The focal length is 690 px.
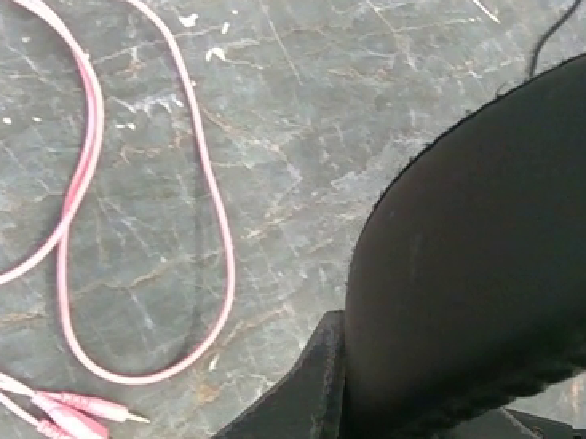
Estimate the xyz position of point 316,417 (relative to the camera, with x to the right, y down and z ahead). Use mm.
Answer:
(3, 26, 90)

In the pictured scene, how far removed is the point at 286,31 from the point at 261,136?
74 millimetres

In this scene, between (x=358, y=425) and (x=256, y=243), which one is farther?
(x=256, y=243)

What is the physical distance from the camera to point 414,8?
0.500 metres

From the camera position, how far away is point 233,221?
41.1 centimetres

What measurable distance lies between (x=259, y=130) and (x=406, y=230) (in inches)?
13.79

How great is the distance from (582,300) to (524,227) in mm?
10

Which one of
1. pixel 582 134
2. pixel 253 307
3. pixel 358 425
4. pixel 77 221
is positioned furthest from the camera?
pixel 253 307

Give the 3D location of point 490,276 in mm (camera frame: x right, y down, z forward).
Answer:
(21, 6, 70)

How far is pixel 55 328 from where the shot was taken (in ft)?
1.181

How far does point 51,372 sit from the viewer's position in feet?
1.167

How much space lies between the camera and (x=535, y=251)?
6.7 cm

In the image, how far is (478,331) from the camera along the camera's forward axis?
0.069m

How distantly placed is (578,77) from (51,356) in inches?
13.08

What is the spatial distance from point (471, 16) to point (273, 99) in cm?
19.3

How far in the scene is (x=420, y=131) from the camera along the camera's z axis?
48.3cm

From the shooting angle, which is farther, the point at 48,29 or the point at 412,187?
the point at 48,29

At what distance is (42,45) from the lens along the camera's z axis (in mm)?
383

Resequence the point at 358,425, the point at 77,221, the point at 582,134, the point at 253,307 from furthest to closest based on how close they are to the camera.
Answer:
1. the point at 253,307
2. the point at 77,221
3. the point at 358,425
4. the point at 582,134

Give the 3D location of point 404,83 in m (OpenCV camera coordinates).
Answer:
(0.080, -0.096, 0.485)

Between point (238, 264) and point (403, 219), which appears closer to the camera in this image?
point (403, 219)

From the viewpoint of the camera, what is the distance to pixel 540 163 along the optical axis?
0.070 meters

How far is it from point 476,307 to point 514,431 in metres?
0.022
